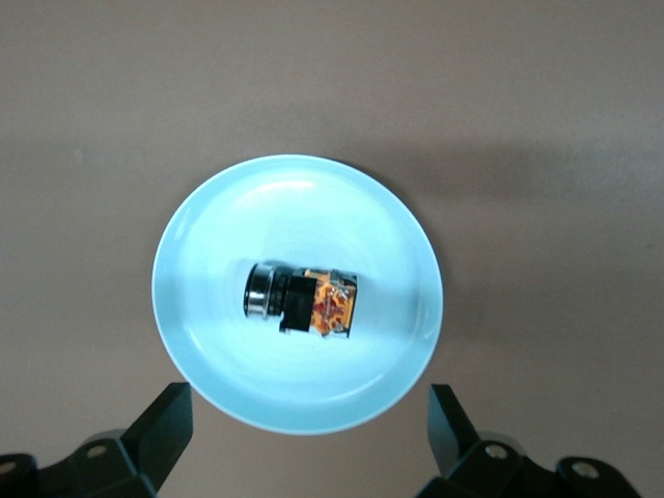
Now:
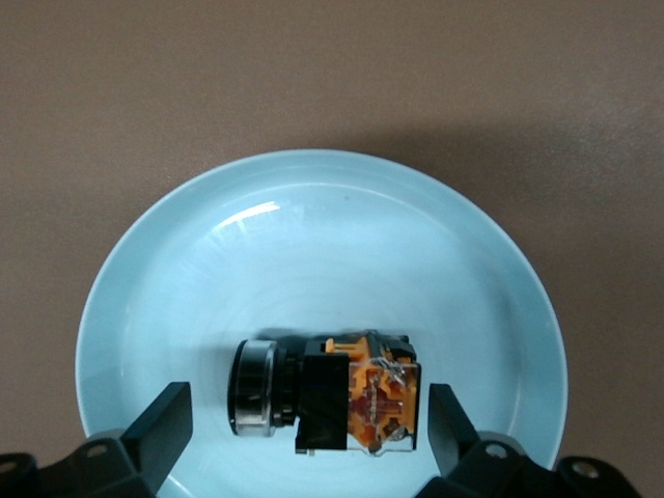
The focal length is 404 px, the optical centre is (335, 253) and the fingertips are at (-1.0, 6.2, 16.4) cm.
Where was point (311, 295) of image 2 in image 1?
[301, 242]
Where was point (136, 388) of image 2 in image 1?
[186, 286]
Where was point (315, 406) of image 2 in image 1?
[294, 306]
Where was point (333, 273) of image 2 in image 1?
[316, 230]
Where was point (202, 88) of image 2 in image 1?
[249, 103]
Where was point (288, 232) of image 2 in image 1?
[292, 202]
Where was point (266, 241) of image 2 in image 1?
[277, 205]
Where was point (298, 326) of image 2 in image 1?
[290, 260]
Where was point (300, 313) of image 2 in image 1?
[293, 252]
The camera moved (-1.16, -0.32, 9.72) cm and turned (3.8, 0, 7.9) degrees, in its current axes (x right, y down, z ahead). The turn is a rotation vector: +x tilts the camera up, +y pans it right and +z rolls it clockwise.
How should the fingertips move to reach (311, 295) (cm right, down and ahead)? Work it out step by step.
In image 1: (301, 242)
Lens distortion: small
Corrected for the turn = (301, 242) rotated by (-3.8, 0, -7.9) degrees = (302, 274)
Shift in y = 274 - 295 = -21 px
Pixels from centre = 274 - 253 = 21 px
Depth = (focal length * move down - pixels from centre * move ahead) / shift = (404 * (-0.32) - 21 * 9.72) / (-21) = (-129.28 - 204.12) / (-21) = -333.4 / (-21) = 15.9 cm
Right of the camera = (x - centre x) * depth / focal length = (311 - 335) * 15.9 / 404 = -0.9 cm
Down from the camera = (y - centre y) * depth / focal length = (295 - 253) * 15.9 / 404 = 1.7 cm
From the fingertips = (right, down, depth) - fingertips = (-0.9, 1.7, 15.9) - (-1.0, 6.2, 16.4) = (0.1, -4.5, -0.5) cm
If I closed now, would that point be between the fingertips? no
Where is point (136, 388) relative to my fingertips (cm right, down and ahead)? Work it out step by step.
In image 1: (186, 286)
Lens distortion: small
Corrected for the turn = (186, 286) rotated by (-3.8, 0, -7.9) degrees = (192, 334)
Shift in x = 192 - 136 = 56 px
Pixels from centre = 192 - 335 = -143 px
Depth = (focal length * move right - pixels from centre * move ahead) / shift = (404 * (-1.16) - (-143) * 9.72) / 56 = (-468.64 - (-1389.96)) / 56 = 921.32 / 56 = 16.5 cm
Right of the camera = (x - centre x) * depth / focal length = (136 - 335) * 16.5 / 404 = -8.1 cm
Down from the camera = (y - centre y) * depth / focal length = (388 - 253) * 16.5 / 404 = 5.5 cm
From the fingertips = (right, down, depth) - fingertips = (-8.1, 5.5, 16.5) - (-1.0, 6.2, 16.4) = (-7.1, -0.7, 0.1) cm
If I closed now, would that point be between the fingertips? no
